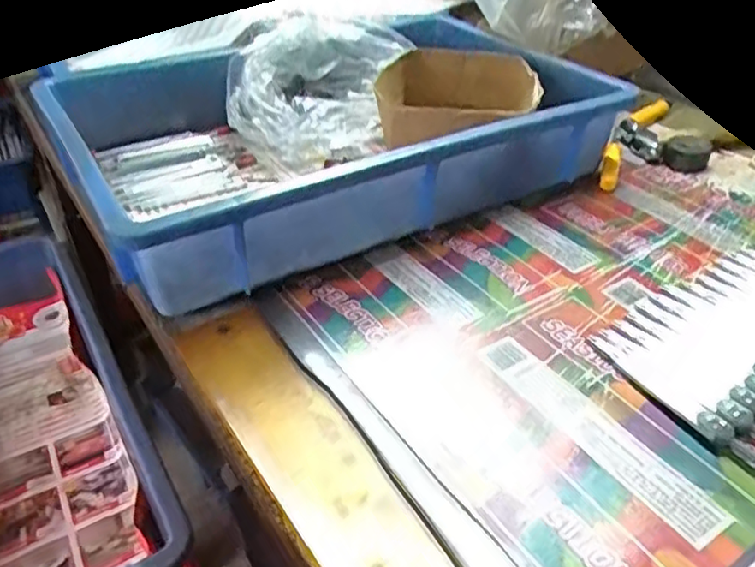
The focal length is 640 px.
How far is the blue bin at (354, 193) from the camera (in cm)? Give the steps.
Edge pixels: (116, 268), (637, 87)
Physical size ≈ 48.5 cm
Apparent size = √((637 - 116)² + (268 - 87)²) = 552 px
Depth = focal length · physical size / apparent size = 640 · 48.5 / 552 = 56.2 cm
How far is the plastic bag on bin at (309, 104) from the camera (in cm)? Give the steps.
Edge pixels: (241, 50), (413, 48)
Physical size ≈ 16.2 cm
Apparent size = √((413 - 241)² + (50 - 48)²) = 172 px
Depth = focal length · physical size / apparent size = 640 · 16.2 / 172 = 60.3 cm
